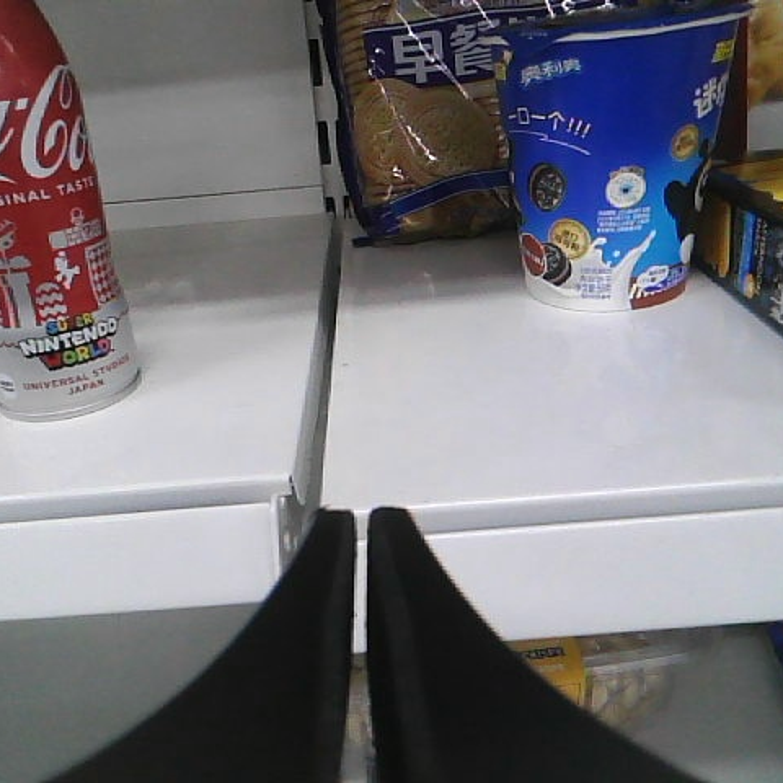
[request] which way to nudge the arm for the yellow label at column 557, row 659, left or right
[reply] Right.
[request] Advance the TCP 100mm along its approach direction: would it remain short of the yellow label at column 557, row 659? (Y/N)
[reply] Y.
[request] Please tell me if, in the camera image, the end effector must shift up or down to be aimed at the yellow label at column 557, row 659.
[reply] Down.
